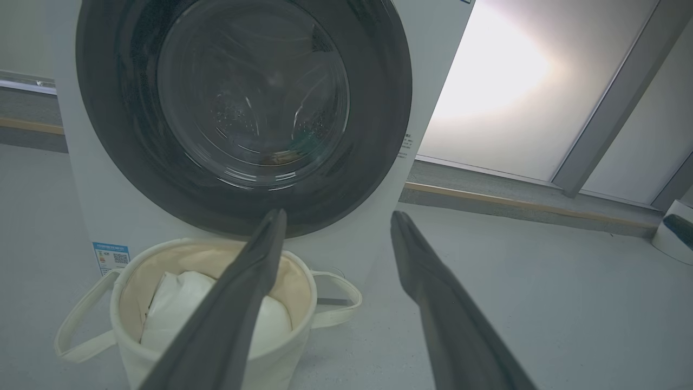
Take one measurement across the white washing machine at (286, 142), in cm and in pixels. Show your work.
Real size ≈ 59.3 cm
Edges: (67, 142), (419, 142)
Size in pixels = 419 - 67 = 352 px
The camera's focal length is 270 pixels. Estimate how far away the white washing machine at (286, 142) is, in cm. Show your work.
Distance from the camera = focal length · real size / size in pixels = 270 · 59.3 / 352 = 45.5 cm
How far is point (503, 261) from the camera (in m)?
1.088
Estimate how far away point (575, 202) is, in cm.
165.5
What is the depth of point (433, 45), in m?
0.413
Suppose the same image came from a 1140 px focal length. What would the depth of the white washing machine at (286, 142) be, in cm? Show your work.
Distance from the camera = focal length · real size / size in pixels = 1140 · 59.3 / 352 = 192.1 cm
